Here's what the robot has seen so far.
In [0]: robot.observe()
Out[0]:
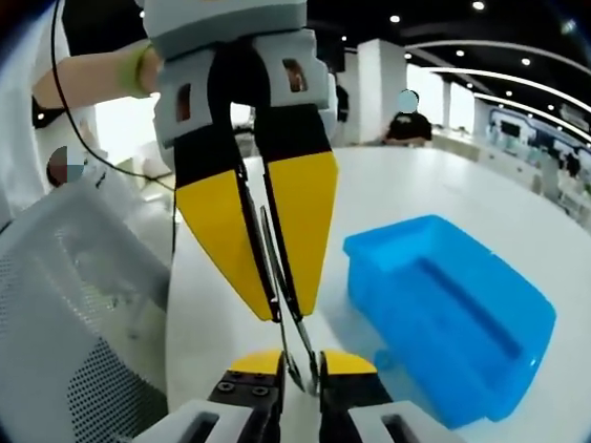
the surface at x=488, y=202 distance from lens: 0.37 metres
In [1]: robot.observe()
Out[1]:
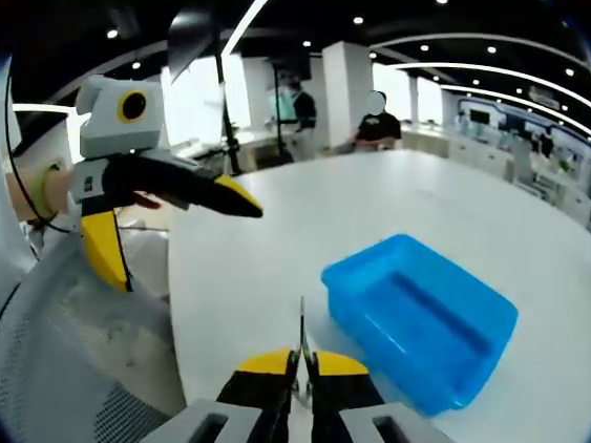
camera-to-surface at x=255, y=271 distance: 0.29 metres
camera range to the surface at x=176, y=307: 0.24 metres
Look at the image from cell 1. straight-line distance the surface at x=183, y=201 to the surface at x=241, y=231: 0.22 metres
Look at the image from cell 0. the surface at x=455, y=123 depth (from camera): 4.40 metres
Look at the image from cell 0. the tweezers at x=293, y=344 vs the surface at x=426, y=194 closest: the tweezers at x=293, y=344
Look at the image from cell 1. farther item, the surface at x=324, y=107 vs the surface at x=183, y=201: the surface at x=324, y=107
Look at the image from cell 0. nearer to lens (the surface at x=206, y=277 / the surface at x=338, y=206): the surface at x=206, y=277
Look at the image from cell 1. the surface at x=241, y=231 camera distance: 0.40 metres
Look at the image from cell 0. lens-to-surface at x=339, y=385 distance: 0.06 metres
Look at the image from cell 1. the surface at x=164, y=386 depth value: 0.15 metres
